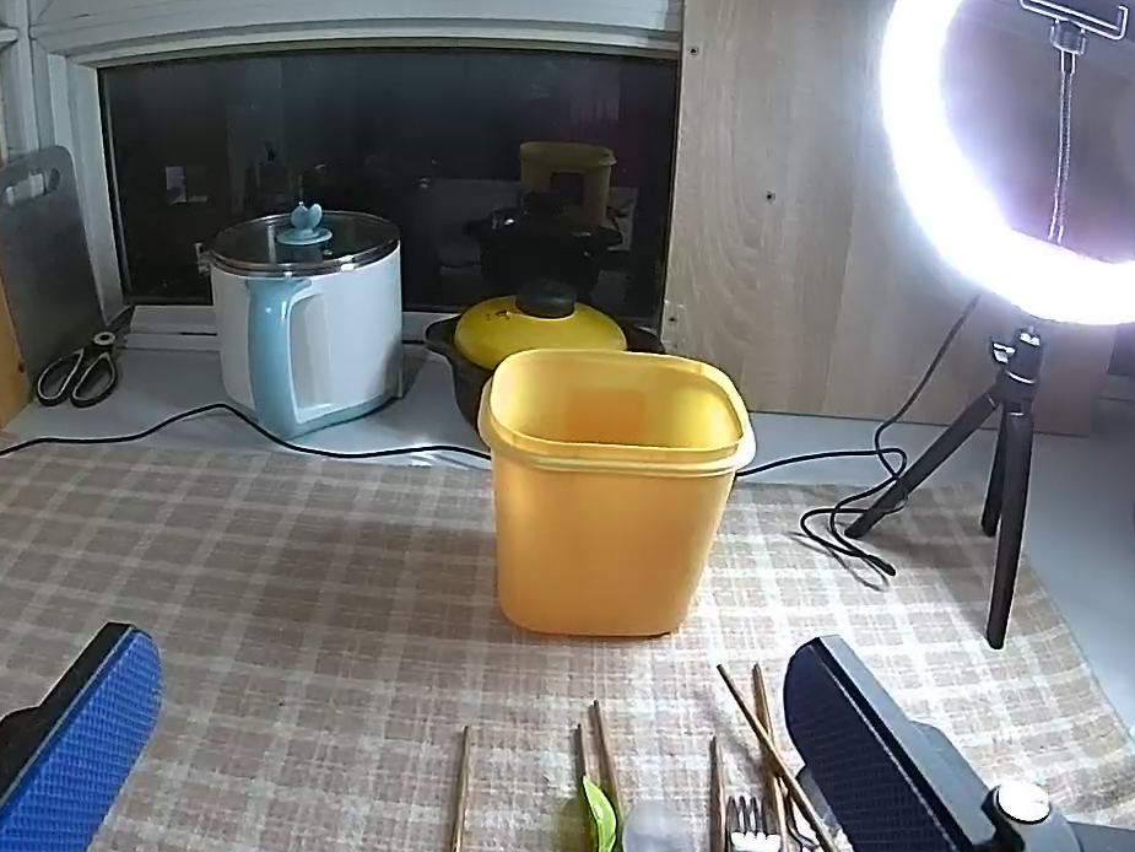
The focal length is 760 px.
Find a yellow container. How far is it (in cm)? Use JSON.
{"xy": [615, 452], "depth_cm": 36.1}
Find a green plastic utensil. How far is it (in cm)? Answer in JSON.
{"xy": [594, 796], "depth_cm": 32.6}
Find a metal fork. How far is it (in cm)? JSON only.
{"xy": [751, 846], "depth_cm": 29.8}
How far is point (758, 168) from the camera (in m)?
0.60
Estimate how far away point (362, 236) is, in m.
0.65
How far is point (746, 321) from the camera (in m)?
0.66
